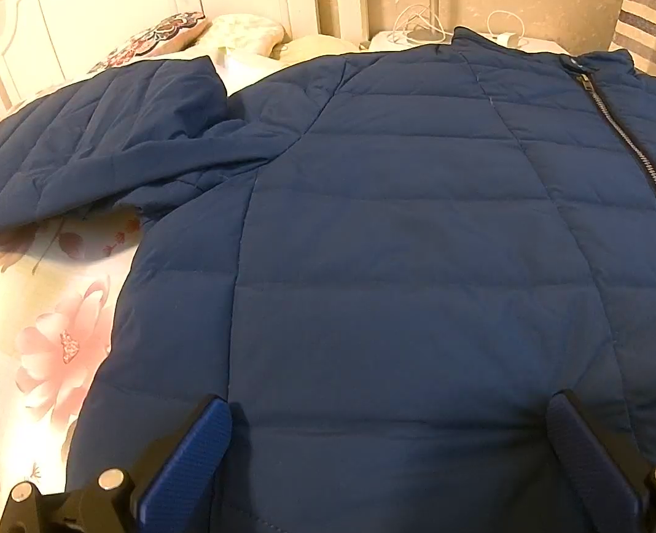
[request] Does the photo show a dark blue quilted jacket? Write 1 for yes and 0 for no.
[reply] 1
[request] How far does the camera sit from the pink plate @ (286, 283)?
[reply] I can't answer that: there isn't a pink plate in the photo.
[request] Say whether the spot at pixel (518, 452) is located less than 13 cm from the camera that shot this. Write 1 for yes and 0 for no.
[reply] 1
[request] Between the spot at pixel (196, 349) and the spot at pixel (296, 436), how far is it?
[reply] Around 4.8 cm, point to point.
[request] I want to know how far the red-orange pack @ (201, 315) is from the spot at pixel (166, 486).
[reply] I don't see any red-orange pack in this image.
